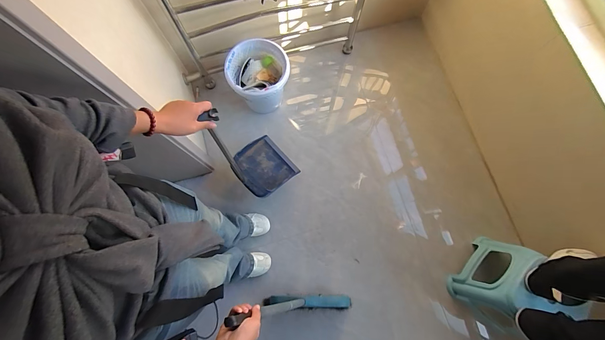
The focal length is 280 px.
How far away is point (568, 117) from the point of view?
3.418 ft

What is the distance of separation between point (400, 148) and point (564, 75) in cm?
131.8

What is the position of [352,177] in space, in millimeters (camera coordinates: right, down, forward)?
(237, 35, 1322)

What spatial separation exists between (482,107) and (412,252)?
757 mm

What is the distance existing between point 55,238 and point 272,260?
1130mm

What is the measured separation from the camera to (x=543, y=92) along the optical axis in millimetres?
1082

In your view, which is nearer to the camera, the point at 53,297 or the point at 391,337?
the point at 53,297

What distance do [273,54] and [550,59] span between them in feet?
3.532

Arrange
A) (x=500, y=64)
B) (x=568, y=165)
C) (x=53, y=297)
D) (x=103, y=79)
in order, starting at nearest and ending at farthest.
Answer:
(x=53, y=297), (x=103, y=79), (x=568, y=165), (x=500, y=64)

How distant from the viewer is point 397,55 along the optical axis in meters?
1.542

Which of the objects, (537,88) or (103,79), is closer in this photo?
(103,79)

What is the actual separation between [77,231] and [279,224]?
3.652 ft

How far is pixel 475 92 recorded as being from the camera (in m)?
1.324

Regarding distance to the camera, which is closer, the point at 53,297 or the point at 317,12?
the point at 53,297

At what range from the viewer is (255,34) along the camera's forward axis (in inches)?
50.26

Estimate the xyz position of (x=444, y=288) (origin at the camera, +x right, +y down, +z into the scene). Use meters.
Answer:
(0.630, 0.525, 1.226)

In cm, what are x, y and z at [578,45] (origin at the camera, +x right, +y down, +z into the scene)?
(92.6, -42.0, 93.2)

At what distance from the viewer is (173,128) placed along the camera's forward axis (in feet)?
1.770

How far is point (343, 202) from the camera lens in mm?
1307

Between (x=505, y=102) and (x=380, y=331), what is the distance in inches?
44.41

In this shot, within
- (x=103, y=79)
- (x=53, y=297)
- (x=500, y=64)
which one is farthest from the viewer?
(x=500, y=64)

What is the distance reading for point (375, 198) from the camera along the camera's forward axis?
1.294m

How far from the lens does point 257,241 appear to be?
1270 millimetres
